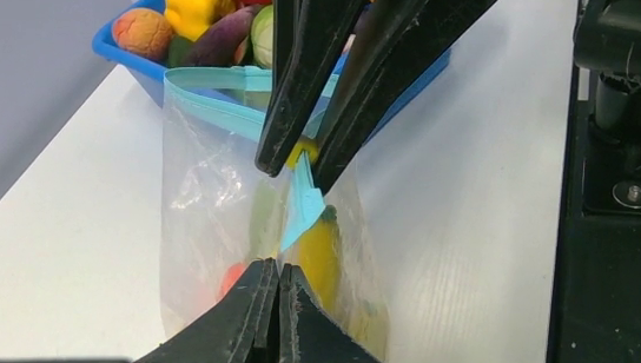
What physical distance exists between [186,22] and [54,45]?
32.6cm

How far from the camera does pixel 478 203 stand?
0.461 meters

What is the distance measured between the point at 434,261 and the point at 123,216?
0.365 metres

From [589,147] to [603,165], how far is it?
0.023m

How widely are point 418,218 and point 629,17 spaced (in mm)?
217

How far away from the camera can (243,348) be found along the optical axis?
0.085 metres

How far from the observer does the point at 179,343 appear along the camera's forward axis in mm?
85

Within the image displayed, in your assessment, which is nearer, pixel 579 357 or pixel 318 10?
pixel 318 10

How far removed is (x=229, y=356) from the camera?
0.080 m

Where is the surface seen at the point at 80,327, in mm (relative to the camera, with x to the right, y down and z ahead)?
(-240, 145, 489)

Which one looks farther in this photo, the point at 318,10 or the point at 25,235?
the point at 25,235

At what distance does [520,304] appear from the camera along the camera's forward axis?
0.386 meters

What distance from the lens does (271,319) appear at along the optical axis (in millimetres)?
106

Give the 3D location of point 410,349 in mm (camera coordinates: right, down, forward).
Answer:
(68, 128, 384)

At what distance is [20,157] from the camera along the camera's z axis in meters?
0.766

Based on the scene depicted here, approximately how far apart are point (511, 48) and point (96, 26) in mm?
684

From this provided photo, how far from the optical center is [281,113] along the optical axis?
155 millimetres

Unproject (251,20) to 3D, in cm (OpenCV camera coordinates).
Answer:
(-8.1, -18.7, 60.5)

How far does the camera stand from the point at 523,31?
0.614m

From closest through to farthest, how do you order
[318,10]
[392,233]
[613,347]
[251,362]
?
1. [251,362]
2. [318,10]
3. [613,347]
4. [392,233]

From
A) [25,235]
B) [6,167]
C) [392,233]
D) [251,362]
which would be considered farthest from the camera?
[6,167]

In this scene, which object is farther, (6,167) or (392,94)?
(6,167)

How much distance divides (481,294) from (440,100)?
9.68 inches
